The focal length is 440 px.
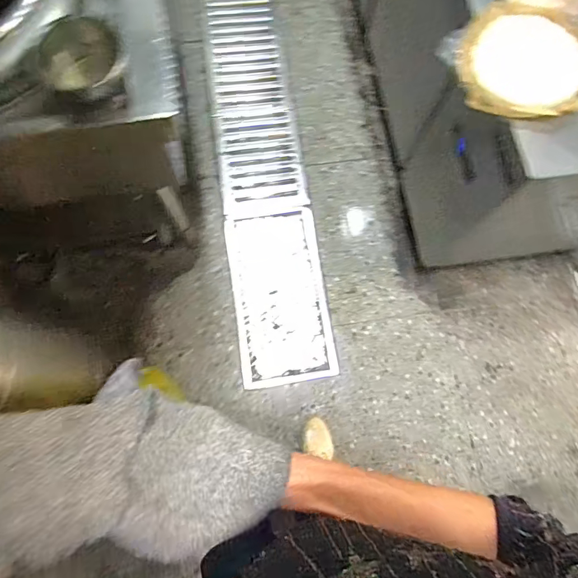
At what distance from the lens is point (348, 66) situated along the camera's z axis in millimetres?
1571

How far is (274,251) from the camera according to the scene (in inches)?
56.27

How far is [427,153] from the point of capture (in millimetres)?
1127

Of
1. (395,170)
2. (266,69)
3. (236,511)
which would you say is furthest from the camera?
(266,69)

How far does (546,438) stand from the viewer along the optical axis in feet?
4.187

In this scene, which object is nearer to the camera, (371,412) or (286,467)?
(286,467)

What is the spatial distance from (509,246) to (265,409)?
0.859 m

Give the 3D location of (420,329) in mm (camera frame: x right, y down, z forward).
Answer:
(406, 121, 1351)

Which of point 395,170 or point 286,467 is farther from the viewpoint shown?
point 395,170

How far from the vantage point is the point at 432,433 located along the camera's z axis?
1.296 metres

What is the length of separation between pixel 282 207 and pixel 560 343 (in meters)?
0.979

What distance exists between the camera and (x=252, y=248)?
142.6 cm

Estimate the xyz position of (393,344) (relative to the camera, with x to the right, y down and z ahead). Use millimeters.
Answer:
(320, 167, 1342)

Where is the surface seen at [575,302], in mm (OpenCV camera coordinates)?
(897, 41, 1350)

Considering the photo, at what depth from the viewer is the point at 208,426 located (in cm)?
35.2

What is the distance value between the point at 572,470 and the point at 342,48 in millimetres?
1573

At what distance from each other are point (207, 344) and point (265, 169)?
617mm

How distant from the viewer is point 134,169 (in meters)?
1.294

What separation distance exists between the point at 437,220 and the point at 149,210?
845 millimetres

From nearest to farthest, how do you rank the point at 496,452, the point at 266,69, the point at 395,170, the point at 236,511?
the point at 236,511 → the point at 496,452 → the point at 395,170 → the point at 266,69

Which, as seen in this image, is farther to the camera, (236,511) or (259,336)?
(259,336)

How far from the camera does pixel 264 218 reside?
1437 millimetres

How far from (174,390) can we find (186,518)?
767 mm
